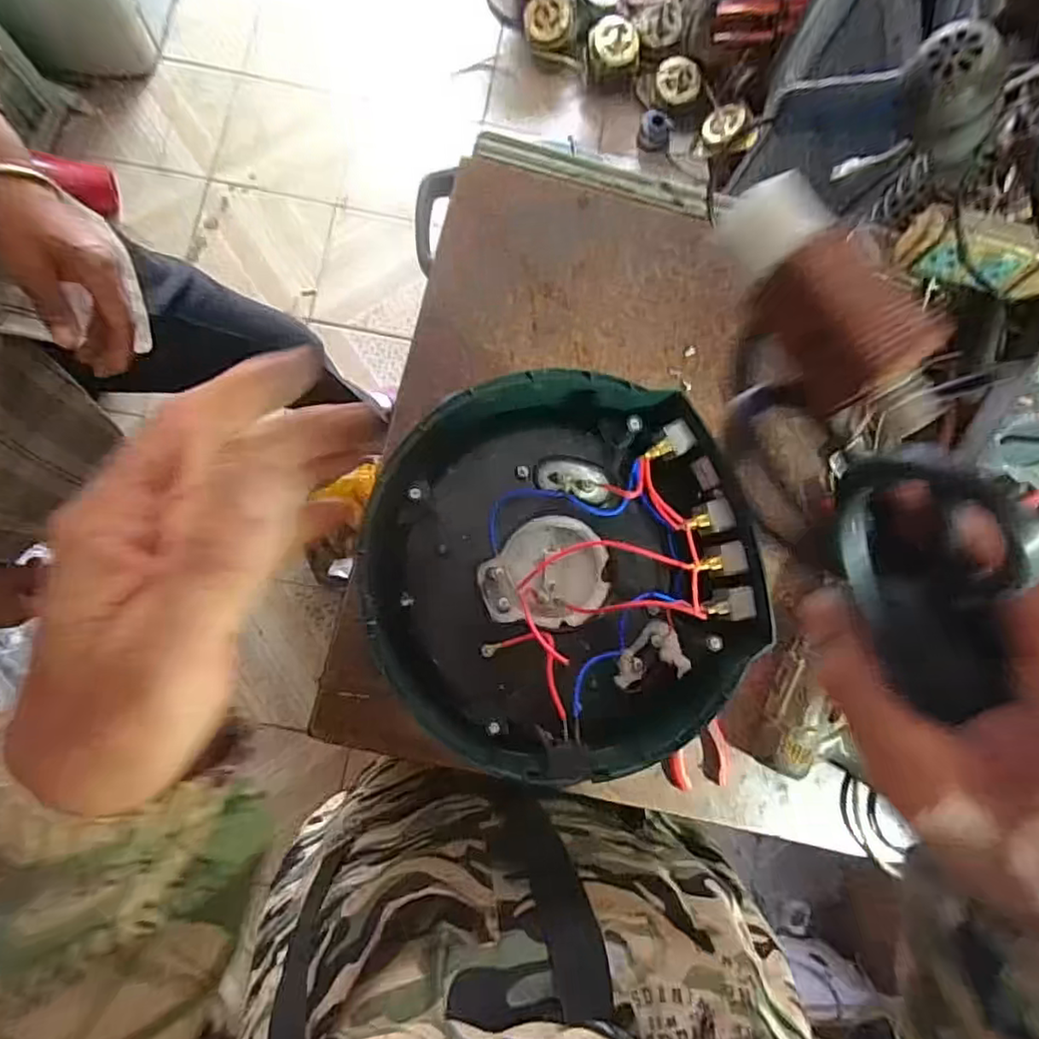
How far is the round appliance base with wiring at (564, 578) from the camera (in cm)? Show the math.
Endpoints: (355, 576), (765, 576)
True size: about 27.7 cm
Size in the image = 765 - 355 = 410 px
Focal length: about 620 px
Depth = focal length * true size / size in the image = 620 * 27.7 / 410 = 41.9 cm
